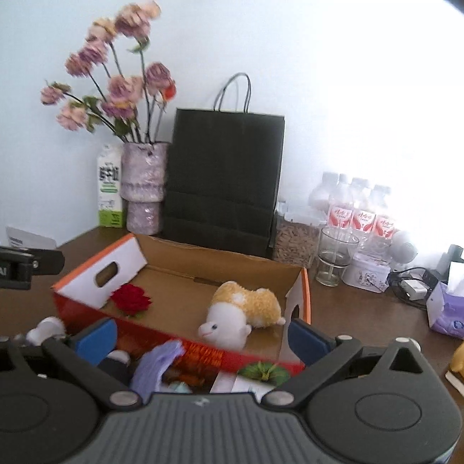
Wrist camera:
Would pulling the red rose near <130, 299> toward the yellow-and-white plush toy near <243, 310> mean dragging it to the left in the image?
=> no
If this photo were turned upside down, would the red rose near <130, 299> show up to the right or left of the yellow-and-white plush toy near <243, 310>?
=> right
Would the jar have to move rightward in the image to sit directly above or below the white toy near <45, 326>?
=> no
To have a horizontal scan of the image reach the jar only after the white toy near <45, 326>, should it begin at the left or right edge?
=> left
In a re-render with exponential distance fog, which would show stronger contrast, the jar or the white toy near <45, 326>?
=> the white toy
